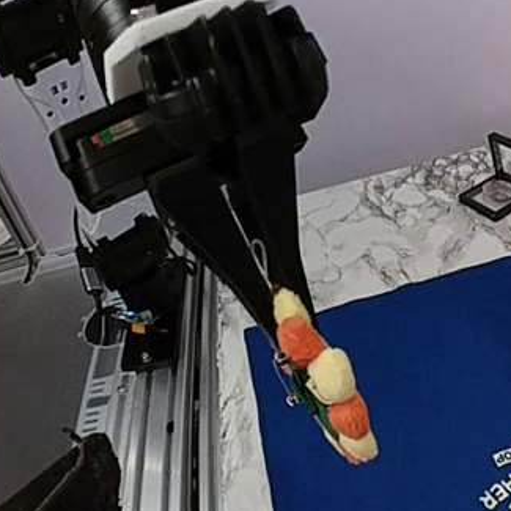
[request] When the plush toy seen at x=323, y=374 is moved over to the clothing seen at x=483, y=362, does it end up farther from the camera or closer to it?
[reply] Farther.
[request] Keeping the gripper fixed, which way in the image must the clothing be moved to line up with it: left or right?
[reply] Left.
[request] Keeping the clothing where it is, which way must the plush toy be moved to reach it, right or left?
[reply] Right.
